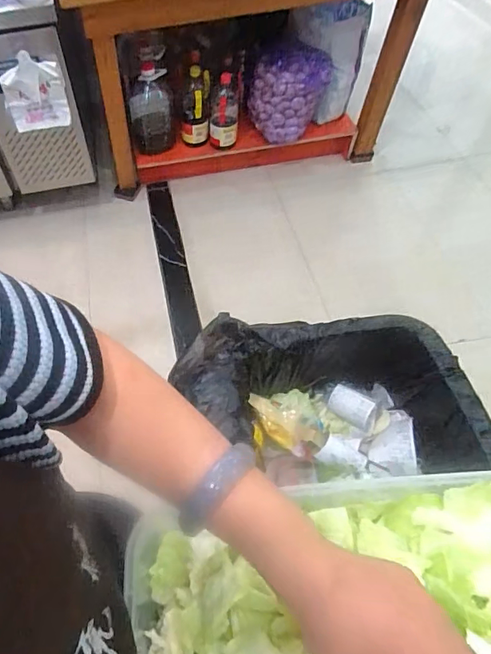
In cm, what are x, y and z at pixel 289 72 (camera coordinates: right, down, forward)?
(15.0, -93.3, 163.7)

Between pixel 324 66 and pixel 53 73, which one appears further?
pixel 324 66

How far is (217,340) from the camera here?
0.90 meters

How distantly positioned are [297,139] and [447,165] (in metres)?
0.79

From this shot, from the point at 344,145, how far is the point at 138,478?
6.499 ft

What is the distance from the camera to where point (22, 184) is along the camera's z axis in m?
1.59

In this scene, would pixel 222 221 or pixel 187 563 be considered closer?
pixel 187 563

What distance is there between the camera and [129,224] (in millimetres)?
1793

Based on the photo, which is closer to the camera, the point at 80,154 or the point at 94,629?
the point at 94,629

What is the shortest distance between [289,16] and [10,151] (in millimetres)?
1210

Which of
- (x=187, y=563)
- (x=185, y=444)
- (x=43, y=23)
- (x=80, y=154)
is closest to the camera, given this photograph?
(x=185, y=444)

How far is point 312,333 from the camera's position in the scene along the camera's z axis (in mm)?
907

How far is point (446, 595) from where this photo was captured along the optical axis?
0.39 metres

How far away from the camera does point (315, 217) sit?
2.16 m

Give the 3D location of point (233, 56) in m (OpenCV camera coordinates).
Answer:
(-0.060, -1.176, 1.894)

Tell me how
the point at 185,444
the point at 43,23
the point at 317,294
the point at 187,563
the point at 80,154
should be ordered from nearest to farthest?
the point at 185,444 < the point at 187,563 < the point at 43,23 < the point at 80,154 < the point at 317,294

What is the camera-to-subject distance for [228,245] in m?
1.96

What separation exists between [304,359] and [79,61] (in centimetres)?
121.9

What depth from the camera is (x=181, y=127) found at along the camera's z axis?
177.9 centimetres

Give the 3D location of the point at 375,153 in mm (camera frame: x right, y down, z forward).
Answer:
(550, -785, 2091)

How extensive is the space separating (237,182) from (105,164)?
58.2cm

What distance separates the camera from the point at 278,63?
1.62m

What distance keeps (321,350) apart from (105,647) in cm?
68.5
